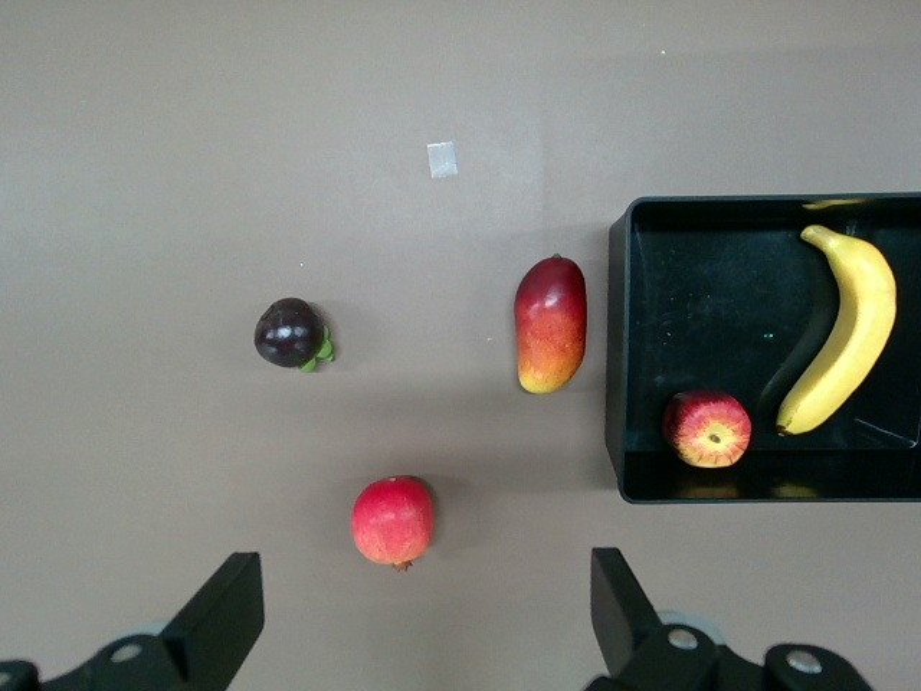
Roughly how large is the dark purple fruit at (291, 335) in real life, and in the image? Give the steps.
Actual span: about 6.1 cm
Edges: (266, 310), (316, 360)
Span in the image = sqrt((316 - 266)^2 + (360 - 310)^2) = 71 px
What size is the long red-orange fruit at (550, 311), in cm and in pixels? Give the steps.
Actual span: about 11.7 cm
Edges: (550, 258), (550, 392)
Span in the image = 392 - 258 = 134 px
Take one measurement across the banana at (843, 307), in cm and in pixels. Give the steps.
Actual span: about 16.0 cm
Edges: (829, 417), (853, 237)
Span in the image = sqrt((853 - 829)^2 + (417 - 237)^2) = 182 px
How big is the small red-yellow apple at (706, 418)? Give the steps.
Actual span: about 6.6 cm
Edges: (706, 390), (706, 467)
Span in the image = 467 - 390 = 77 px
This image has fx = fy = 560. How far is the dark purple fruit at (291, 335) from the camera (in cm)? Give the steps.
Depth = focal length * actual span / span in the image = 560 * 6.1 / 71 = 48.1 cm
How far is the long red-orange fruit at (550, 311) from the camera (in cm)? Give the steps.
Depth = focal length * actual span / span in the image = 560 * 11.7 / 134 = 48.9 cm
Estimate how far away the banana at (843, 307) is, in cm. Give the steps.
Depth = focal length * actual span / span in the image = 560 * 16.0 / 182 = 49.2 cm
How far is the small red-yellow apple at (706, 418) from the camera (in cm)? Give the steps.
Depth = focal length * actual span / span in the image = 560 * 6.6 / 77 = 48.0 cm
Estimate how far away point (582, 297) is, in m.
0.476
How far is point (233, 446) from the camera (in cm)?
55.7
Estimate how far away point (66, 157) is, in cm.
51.7
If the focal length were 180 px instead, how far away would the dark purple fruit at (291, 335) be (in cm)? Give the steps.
Depth = focal length * actual span / span in the image = 180 * 6.1 / 71 = 15.5 cm
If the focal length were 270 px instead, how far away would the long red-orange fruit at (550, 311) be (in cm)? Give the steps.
Depth = focal length * actual span / span in the image = 270 * 11.7 / 134 = 23.6 cm
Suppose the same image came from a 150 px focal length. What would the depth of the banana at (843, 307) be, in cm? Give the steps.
Depth = focal length * actual span / span in the image = 150 * 16.0 / 182 = 13.2 cm
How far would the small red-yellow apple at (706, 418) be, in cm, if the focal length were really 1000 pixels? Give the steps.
Depth = focal length * actual span / span in the image = 1000 * 6.6 / 77 = 85.7 cm
